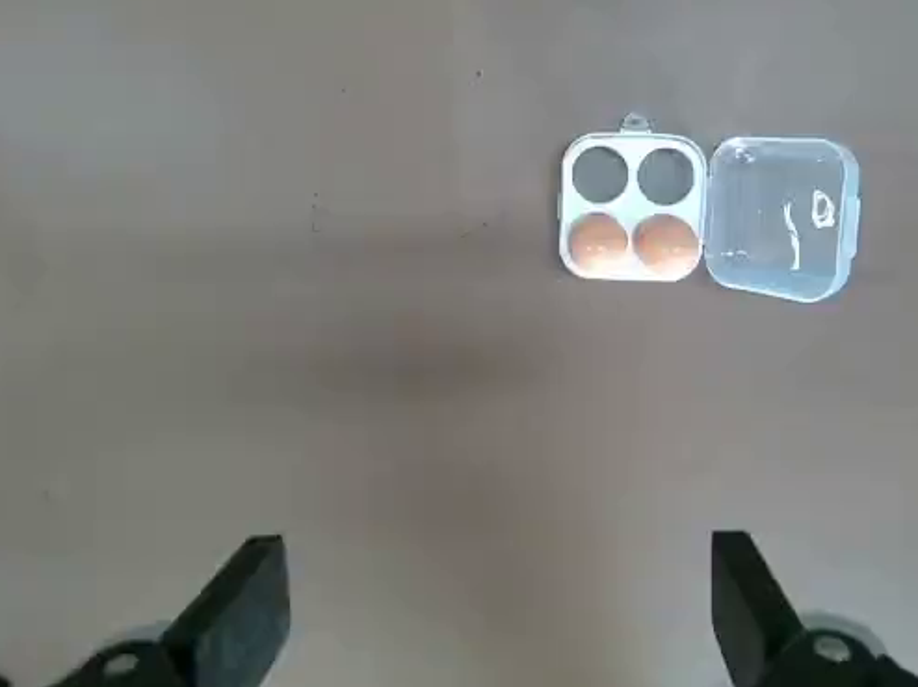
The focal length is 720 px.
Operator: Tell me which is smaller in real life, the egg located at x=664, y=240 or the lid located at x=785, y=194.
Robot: egg
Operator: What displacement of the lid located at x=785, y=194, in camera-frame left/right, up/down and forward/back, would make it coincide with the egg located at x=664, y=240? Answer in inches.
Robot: 3 to the left / 1 down / 1 forward
